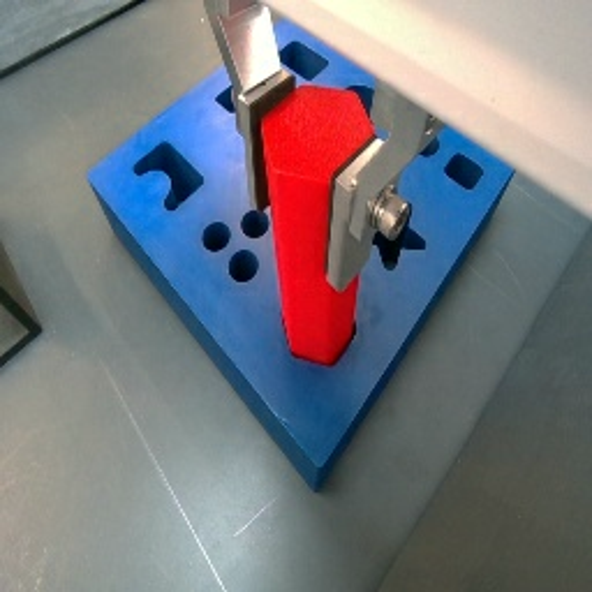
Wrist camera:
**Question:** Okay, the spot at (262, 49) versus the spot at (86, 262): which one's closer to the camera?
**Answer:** The spot at (262, 49)

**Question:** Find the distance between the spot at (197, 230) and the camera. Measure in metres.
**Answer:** 0.243 meters

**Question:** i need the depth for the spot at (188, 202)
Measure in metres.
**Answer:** 0.253 meters

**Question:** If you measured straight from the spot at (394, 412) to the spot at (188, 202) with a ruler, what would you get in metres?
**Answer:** 0.177 meters

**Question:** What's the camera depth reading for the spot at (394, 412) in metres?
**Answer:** 0.237 meters

